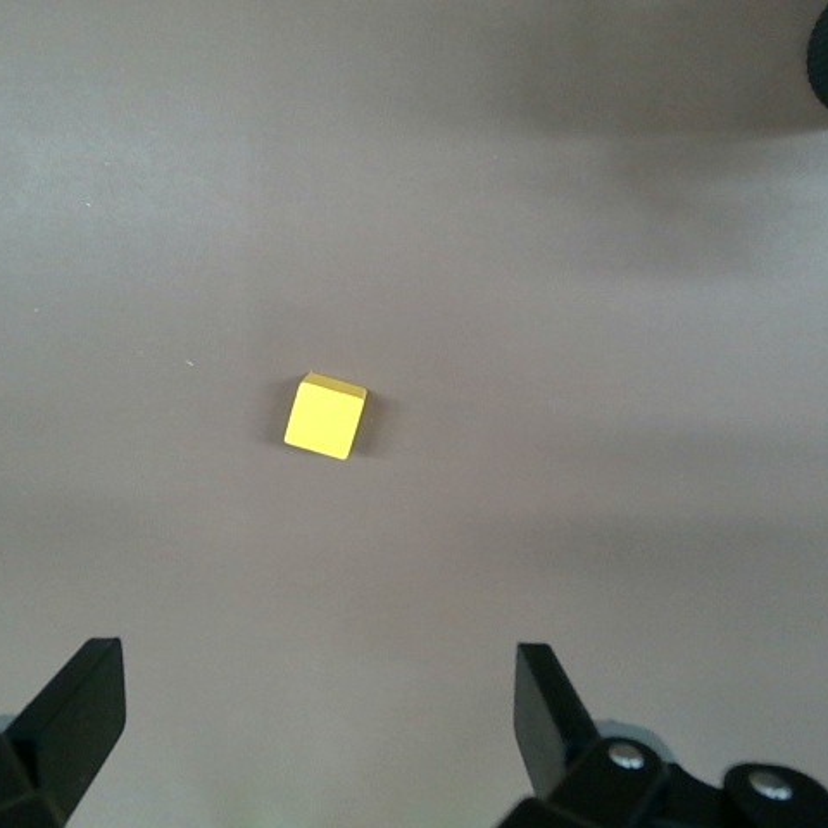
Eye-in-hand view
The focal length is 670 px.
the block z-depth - 19.6 inches.
